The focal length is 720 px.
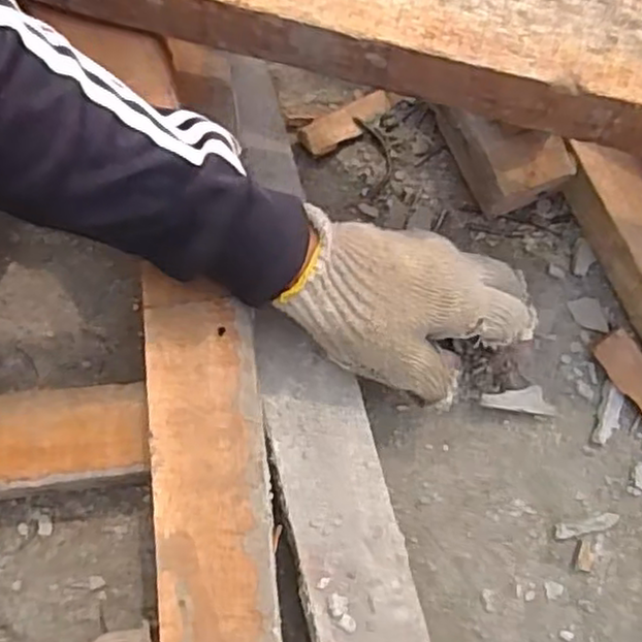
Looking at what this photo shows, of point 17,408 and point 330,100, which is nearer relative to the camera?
point 17,408

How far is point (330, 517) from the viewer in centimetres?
38.9

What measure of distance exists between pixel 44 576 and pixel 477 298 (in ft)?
1.016

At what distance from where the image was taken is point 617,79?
33.6cm

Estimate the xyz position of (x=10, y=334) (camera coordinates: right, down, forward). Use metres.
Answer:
(-0.207, 0.011, 0.484)

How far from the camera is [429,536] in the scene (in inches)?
17.51

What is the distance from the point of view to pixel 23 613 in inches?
16.75

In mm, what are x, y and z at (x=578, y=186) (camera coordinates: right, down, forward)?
(171, -87, 494)

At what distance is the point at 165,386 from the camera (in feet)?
1.244

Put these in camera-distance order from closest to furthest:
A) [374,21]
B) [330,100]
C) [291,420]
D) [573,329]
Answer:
[374,21] → [291,420] → [573,329] → [330,100]

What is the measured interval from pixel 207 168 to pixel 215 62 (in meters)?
0.154

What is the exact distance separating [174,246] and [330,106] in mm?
241

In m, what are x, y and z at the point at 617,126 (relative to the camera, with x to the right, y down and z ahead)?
(0.139, -0.089, 0.351)

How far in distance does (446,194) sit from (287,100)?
5.38 inches

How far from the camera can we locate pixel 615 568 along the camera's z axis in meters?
0.438

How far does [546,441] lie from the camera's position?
1.527 ft

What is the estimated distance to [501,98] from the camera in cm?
35.6

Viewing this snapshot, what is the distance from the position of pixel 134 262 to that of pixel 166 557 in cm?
22.3

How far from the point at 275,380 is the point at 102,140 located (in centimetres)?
16.8

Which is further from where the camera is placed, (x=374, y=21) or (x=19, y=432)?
(x=19, y=432)

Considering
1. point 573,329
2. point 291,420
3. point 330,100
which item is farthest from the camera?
point 330,100

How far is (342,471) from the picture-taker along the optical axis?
1.309ft

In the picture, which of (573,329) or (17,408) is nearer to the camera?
(17,408)
